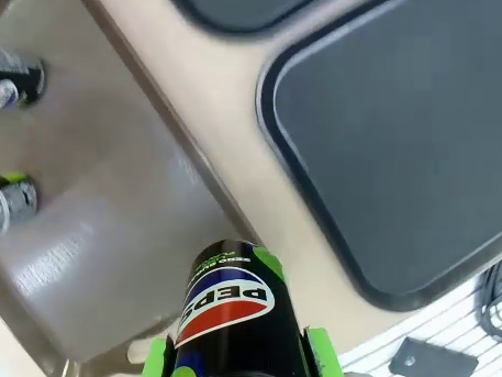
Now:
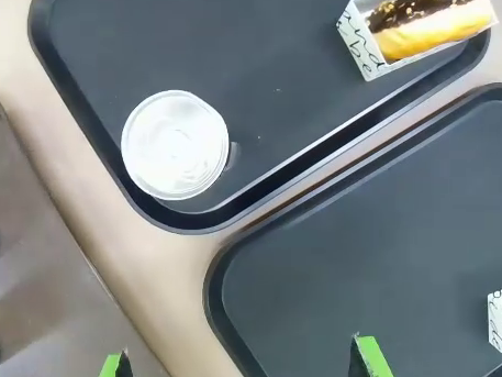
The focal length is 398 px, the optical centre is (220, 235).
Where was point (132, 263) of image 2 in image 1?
[186, 80]
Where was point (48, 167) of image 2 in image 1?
[105, 1]
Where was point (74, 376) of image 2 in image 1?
[119, 212]
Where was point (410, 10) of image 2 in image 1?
out of view
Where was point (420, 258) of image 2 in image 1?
[456, 81]
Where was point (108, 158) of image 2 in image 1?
out of view
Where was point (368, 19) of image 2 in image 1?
out of view
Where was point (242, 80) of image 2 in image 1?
out of view
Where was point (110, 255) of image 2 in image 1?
[164, 75]
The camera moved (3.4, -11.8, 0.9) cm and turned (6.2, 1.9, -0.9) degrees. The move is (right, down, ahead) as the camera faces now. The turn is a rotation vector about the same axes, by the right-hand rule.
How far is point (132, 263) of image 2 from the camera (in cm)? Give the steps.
Match in image 1: (186, 80)
Lens distortion: too large to triangulate
Depth ≈ 32.0 cm
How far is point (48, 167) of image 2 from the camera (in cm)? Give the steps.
Match in image 1: (105, 1)
Lens distortion: too large to triangulate
Depth ≈ 30.9 cm
